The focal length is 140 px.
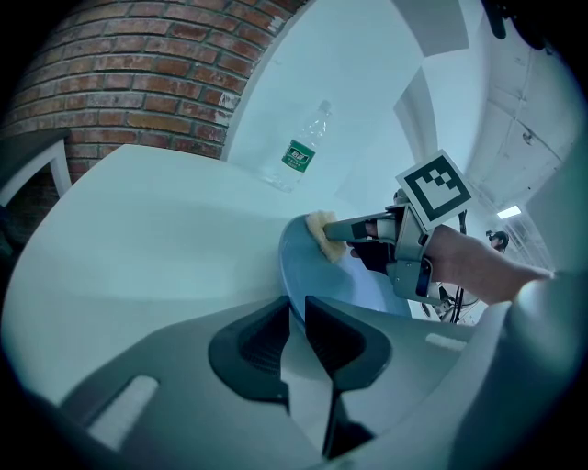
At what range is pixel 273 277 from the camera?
15.3cm

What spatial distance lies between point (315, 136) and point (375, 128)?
299 mm

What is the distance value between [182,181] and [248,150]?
187 mm

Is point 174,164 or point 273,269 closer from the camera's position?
point 273,269

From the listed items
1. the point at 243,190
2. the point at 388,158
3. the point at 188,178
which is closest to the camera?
the point at 188,178

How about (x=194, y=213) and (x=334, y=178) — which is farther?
(x=334, y=178)

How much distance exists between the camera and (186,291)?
9.4cm

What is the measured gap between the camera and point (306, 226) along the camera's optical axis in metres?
0.20

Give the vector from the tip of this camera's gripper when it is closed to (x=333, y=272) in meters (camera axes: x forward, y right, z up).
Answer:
(0.087, 0.049, -0.009)

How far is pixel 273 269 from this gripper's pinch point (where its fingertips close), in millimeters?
62

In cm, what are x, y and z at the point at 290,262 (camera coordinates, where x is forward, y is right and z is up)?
(15.7, -0.5, -3.7)

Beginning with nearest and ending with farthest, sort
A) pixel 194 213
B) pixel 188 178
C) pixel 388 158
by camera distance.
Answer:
1. pixel 194 213
2. pixel 188 178
3. pixel 388 158

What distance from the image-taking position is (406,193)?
112 mm

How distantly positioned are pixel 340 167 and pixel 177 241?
1.652 feet

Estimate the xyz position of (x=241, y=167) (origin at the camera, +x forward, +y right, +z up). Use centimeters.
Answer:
(32.3, -13.7, 16.0)

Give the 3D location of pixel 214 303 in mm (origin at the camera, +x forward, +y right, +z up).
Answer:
(102, -70, -64)

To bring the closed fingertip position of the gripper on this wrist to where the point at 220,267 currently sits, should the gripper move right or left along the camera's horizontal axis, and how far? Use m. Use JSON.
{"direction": "left", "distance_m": 0.084}

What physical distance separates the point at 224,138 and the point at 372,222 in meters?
0.52

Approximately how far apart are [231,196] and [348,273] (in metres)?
0.23

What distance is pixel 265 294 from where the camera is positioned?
0.439ft

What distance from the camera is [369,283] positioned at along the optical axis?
207 millimetres

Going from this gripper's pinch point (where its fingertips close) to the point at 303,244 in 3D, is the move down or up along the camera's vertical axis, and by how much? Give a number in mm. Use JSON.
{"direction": "up", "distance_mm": 34}

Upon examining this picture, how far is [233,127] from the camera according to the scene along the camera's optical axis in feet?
0.99

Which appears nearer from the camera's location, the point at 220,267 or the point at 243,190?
the point at 220,267

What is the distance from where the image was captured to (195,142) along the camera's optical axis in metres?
0.36

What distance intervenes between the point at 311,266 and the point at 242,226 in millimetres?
110

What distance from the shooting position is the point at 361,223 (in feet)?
0.54
